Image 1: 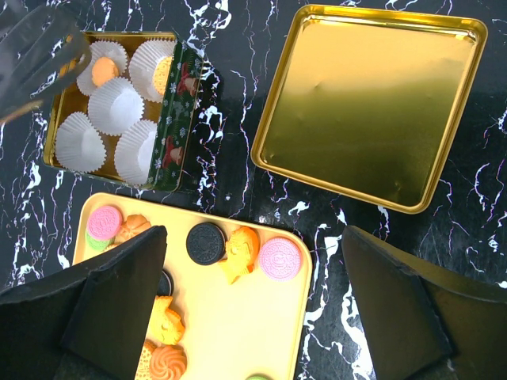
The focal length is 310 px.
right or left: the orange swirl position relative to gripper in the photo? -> left
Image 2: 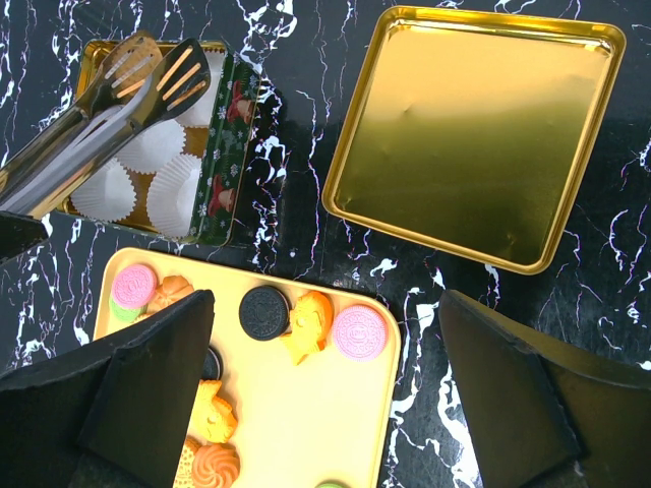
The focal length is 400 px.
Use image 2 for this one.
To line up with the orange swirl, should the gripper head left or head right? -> left
